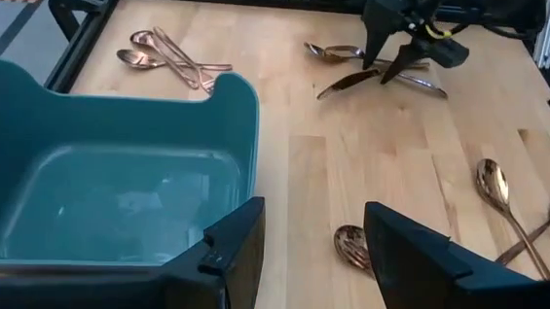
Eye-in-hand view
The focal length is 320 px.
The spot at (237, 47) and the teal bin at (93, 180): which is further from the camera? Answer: The spot at (237, 47)
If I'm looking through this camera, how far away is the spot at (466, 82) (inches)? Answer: 19.2 inches
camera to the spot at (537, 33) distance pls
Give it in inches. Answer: 20.9 inches
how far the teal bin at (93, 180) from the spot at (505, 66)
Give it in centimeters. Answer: 63.8 centimeters
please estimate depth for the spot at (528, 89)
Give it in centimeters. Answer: 48.3 centimeters
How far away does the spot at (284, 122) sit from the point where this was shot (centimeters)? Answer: 42.7 centimeters
